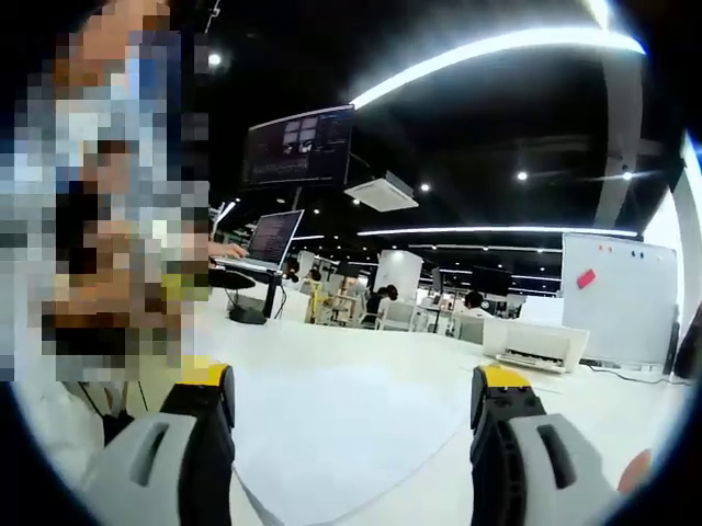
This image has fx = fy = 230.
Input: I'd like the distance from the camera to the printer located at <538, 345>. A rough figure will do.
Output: The distance from the camera to the printer located at <538, 345> comes out to 23 inches.
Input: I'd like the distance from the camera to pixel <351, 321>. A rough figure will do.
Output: The distance from the camera to pixel <351, 321> comes out to 184 inches.
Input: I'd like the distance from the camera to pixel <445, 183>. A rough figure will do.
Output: The distance from the camera to pixel <445, 183> comes out to 129 inches.
